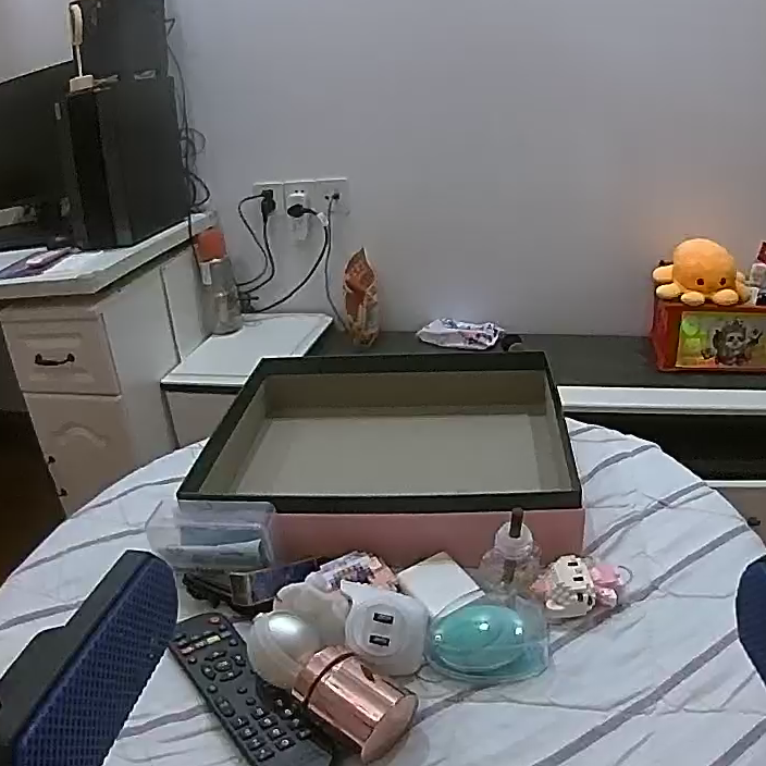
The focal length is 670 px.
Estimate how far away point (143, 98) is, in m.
1.317
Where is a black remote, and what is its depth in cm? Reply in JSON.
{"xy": [248, 697], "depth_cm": 33.0}
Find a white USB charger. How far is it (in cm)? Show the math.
Position in the image: (384, 632)
Endpoints: (344, 629), (428, 632)
Size in pixels = √((428 - 344)² + (632 - 629)²) = 84 px
Actual size ≈ 4.6 cm
Depth = focal length × actual size / size in pixels = 670 × 4.6 / 84 = 36.7 cm
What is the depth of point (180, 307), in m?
1.483
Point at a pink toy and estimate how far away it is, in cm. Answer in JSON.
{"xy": [580, 583], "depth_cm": 39.3}
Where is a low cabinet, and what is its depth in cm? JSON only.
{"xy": [694, 393], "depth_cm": 132.3}
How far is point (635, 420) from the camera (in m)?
1.299
